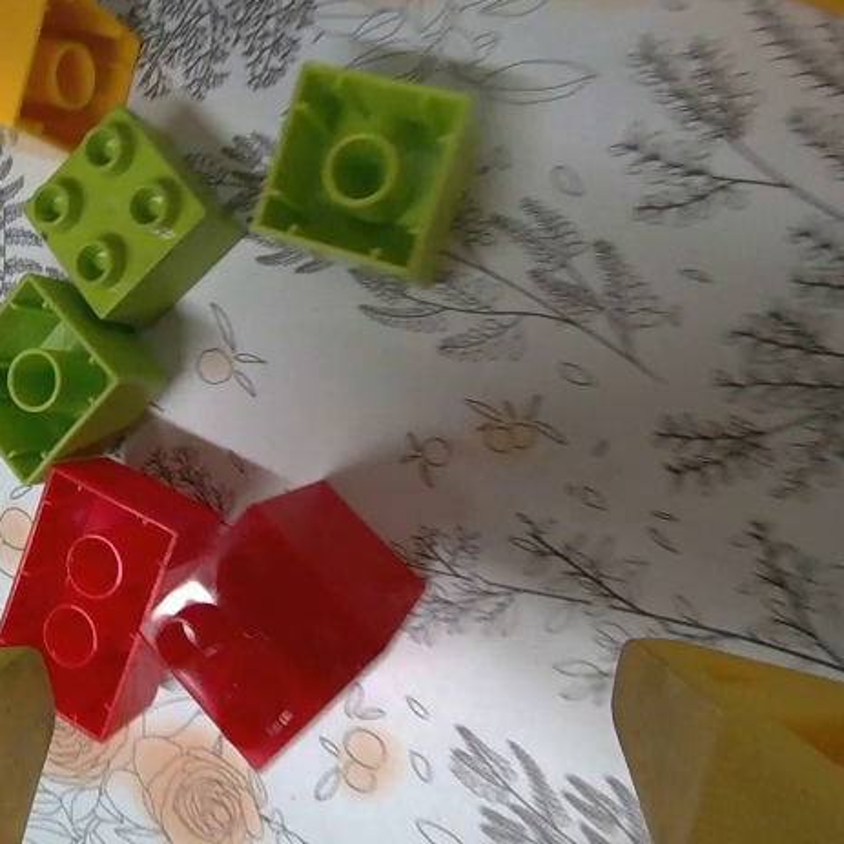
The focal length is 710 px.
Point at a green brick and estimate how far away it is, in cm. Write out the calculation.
Position in the image: (126, 216)
Edge pixels: (72, 154), (185, 290)
Size in pixels = sqrt((185 - 72)**2 + (290 - 154)**2) = 177 px
Physical size ~ 3.5 cm
Distance from the camera = focal length * physical size / size in pixels = 710 * 3.5 / 177 = 14.0 cm
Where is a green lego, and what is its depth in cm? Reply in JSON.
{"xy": [50, 380], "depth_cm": 15.3}
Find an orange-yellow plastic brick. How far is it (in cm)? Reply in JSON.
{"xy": [53, 68], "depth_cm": 14.2}
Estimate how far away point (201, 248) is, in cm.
14.8
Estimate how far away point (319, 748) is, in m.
0.152
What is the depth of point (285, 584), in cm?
11.1
